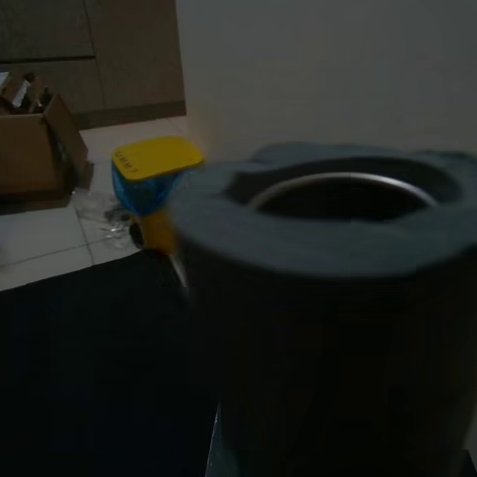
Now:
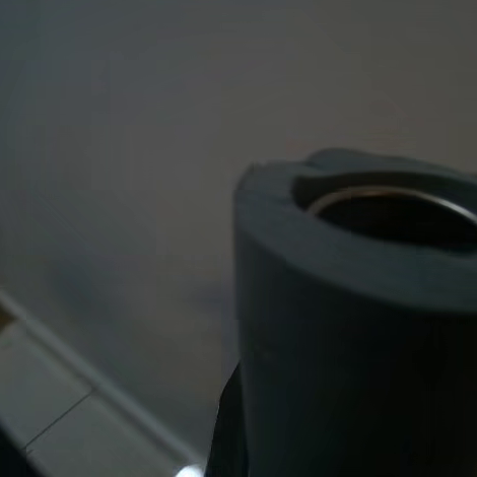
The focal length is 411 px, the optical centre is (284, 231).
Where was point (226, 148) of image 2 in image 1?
out of view
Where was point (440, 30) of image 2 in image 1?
out of view
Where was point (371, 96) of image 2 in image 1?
out of view
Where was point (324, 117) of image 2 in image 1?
out of view
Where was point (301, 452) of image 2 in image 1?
on the gripper
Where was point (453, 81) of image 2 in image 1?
out of view
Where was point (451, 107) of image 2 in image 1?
out of view
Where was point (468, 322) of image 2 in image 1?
on the gripper
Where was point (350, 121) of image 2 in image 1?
out of view
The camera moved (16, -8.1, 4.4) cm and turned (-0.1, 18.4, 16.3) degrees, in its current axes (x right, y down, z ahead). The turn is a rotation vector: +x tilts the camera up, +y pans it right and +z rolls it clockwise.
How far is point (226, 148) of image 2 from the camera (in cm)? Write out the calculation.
In image 1: out of view, so can't triangulate
Depth by eye ≈ 31.1 cm
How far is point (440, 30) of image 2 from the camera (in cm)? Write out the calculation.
In image 1: out of view, so can't triangulate
Depth by eye ≈ 19.5 cm
